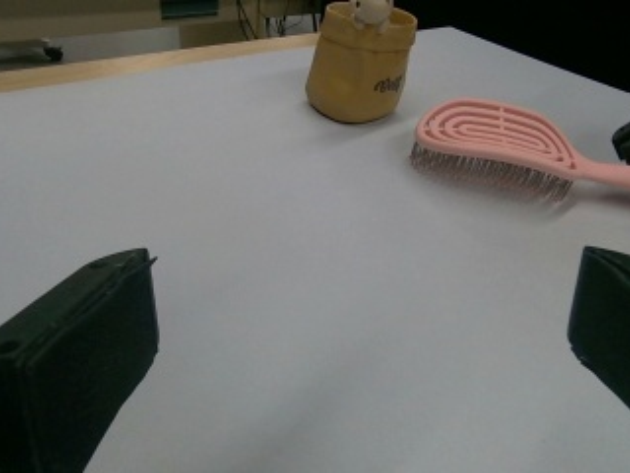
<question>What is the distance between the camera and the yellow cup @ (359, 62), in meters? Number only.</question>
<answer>0.323</answer>
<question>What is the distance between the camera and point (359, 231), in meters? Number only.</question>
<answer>0.249</answer>
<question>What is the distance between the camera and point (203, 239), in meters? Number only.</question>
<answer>0.227</answer>
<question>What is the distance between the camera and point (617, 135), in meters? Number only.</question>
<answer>0.324</answer>
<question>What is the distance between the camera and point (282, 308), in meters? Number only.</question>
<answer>0.198</answer>
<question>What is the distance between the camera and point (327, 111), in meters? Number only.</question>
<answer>0.351</answer>
